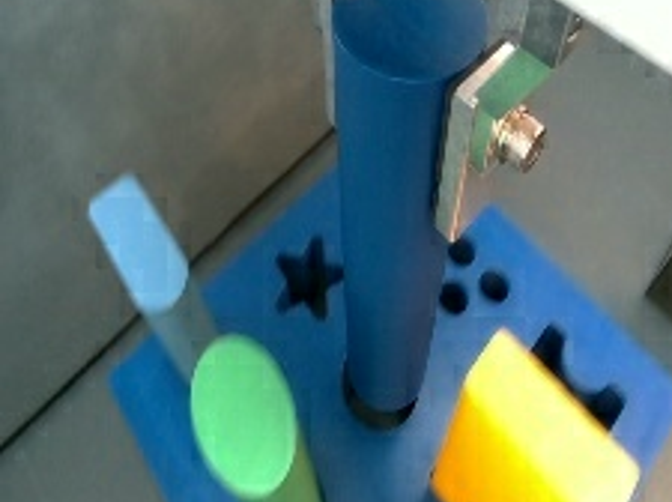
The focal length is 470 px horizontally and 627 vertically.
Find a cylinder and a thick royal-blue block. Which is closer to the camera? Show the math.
Cylinder: pixel (246, 425), depth ≈ 14.6 cm
Thick royal-blue block: pixel (404, 31), depth ≈ 12.1 cm
Comparison: 12.1 < 14.6
Answer: thick royal-blue block
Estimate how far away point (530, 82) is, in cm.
10.5
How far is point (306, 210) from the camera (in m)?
0.307
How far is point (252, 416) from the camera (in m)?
0.147
